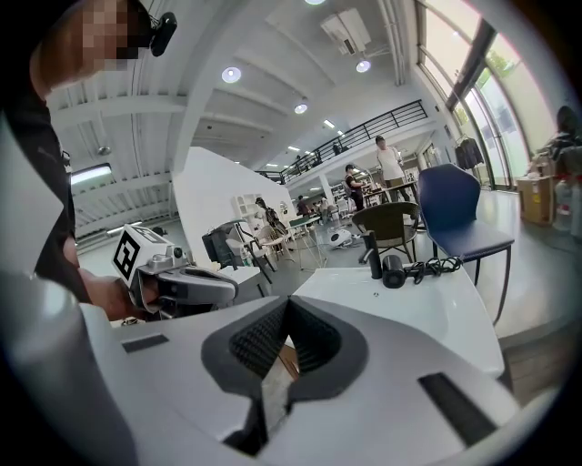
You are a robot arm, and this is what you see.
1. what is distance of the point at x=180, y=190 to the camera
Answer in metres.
2.205 metres
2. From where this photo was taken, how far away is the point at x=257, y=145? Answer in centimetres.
687.6 centimetres
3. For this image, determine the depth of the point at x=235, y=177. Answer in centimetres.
391.9 centimetres
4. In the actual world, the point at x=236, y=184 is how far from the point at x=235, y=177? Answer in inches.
10.7 inches
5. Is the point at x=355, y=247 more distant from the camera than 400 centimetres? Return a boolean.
false
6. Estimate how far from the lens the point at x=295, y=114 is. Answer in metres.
5.362 metres
